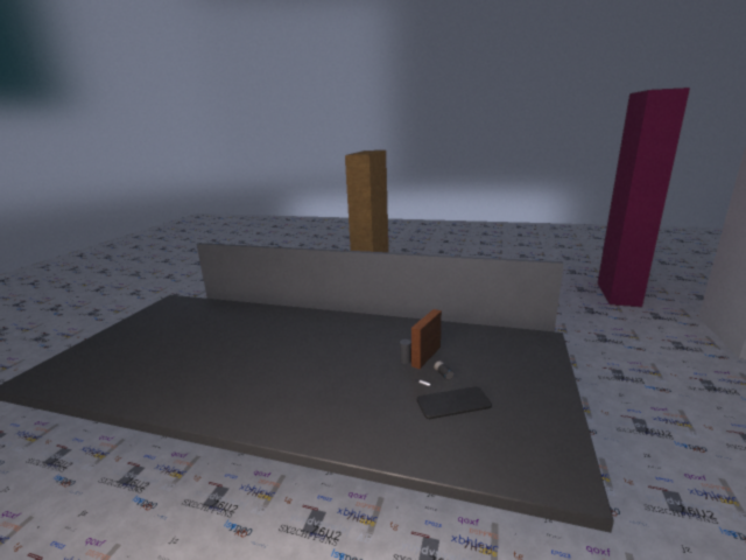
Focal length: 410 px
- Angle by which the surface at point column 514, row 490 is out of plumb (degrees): 90 deg
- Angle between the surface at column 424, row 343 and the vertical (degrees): 0 deg
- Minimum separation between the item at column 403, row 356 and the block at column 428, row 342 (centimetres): 1.1 cm
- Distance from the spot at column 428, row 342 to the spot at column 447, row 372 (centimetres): 10.5 cm
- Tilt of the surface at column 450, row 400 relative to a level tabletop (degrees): 0 deg
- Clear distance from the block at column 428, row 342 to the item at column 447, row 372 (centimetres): 3.6 cm
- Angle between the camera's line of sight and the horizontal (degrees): 21 deg
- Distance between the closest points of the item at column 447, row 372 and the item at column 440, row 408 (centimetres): 4.7 cm
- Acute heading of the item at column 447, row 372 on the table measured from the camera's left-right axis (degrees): 65 deg
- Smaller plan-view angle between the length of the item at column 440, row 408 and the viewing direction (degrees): 79 deg
